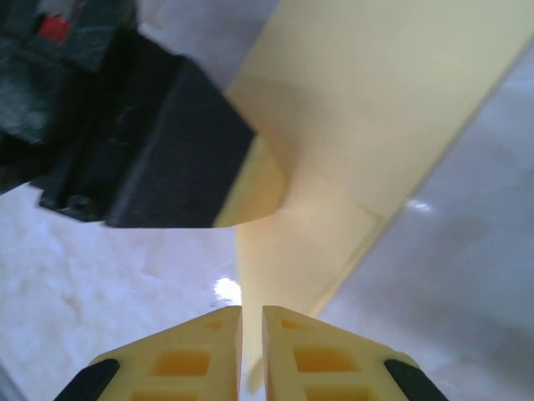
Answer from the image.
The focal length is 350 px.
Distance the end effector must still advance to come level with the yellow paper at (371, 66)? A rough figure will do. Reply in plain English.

Around 3 in forward.

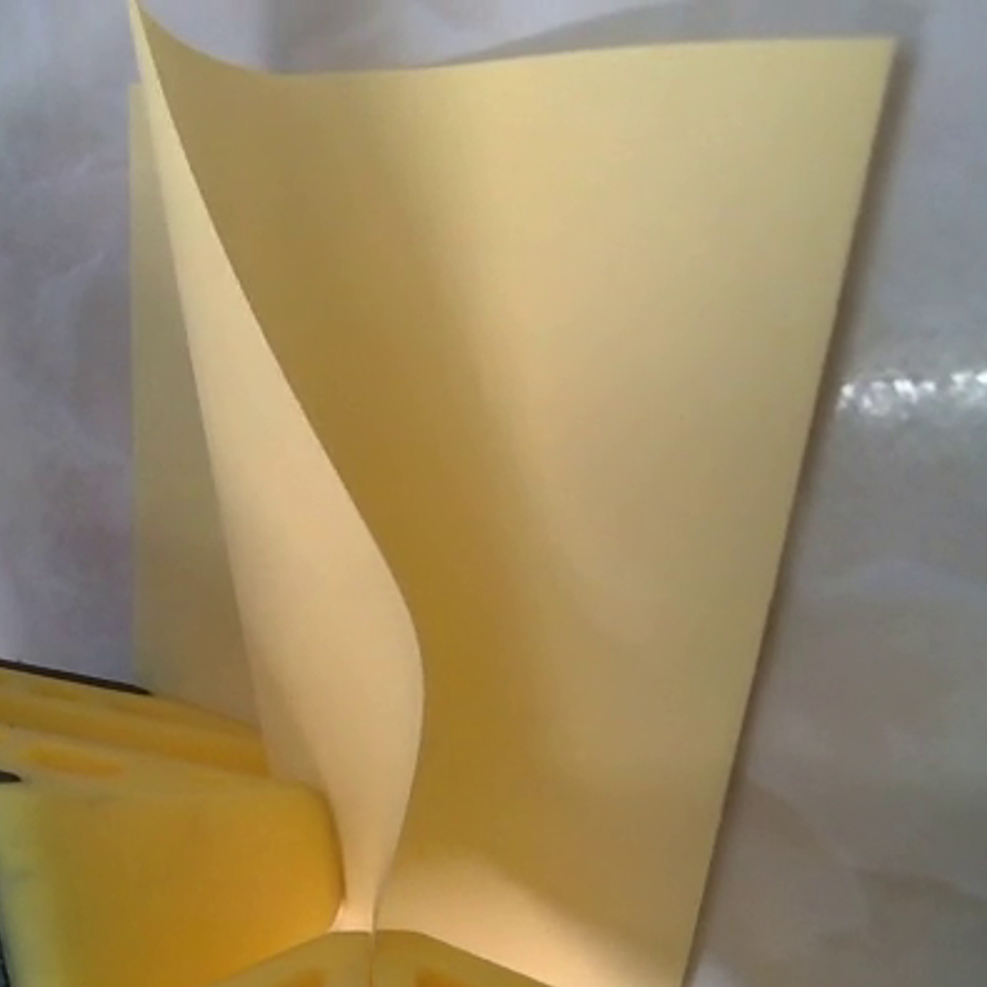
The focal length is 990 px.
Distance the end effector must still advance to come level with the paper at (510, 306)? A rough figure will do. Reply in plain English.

Around 1 in forward.

